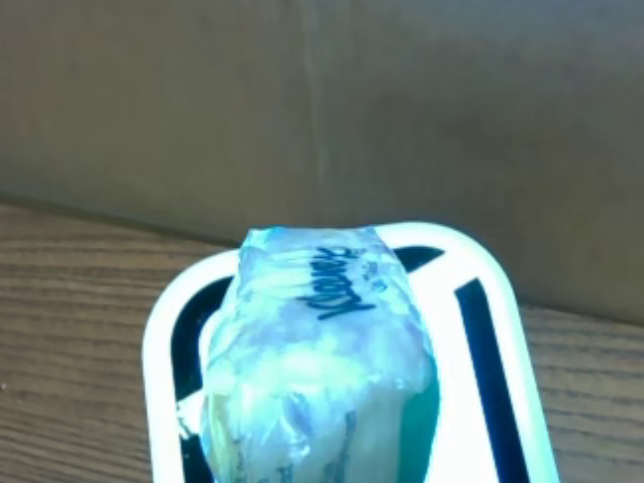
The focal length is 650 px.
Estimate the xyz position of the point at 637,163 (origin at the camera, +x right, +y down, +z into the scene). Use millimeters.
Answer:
(89, -22, 178)

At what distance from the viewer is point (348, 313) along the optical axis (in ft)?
0.23

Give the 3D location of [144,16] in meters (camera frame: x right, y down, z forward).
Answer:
(-0.054, -0.068, 0.202)

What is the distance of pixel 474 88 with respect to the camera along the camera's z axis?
0.18m

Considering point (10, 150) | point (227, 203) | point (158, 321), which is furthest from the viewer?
point (10, 150)

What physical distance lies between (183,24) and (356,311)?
0.15m

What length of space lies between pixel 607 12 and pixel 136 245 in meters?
0.20

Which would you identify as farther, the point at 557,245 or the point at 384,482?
the point at 557,245

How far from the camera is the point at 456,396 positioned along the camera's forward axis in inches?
5.68

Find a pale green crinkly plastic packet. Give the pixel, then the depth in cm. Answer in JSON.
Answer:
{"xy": [315, 400], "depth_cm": 6.2}

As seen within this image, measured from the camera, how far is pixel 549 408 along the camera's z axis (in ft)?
0.71

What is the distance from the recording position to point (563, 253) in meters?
0.22

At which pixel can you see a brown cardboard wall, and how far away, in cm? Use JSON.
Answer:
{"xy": [557, 102], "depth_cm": 17.2}

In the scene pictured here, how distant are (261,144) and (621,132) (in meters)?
0.12

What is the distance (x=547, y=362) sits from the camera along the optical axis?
0.742 feet

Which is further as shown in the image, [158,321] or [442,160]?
[442,160]

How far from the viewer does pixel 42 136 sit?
0.27 m

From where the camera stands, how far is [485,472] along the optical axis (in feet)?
0.45

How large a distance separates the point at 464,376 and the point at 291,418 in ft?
0.30
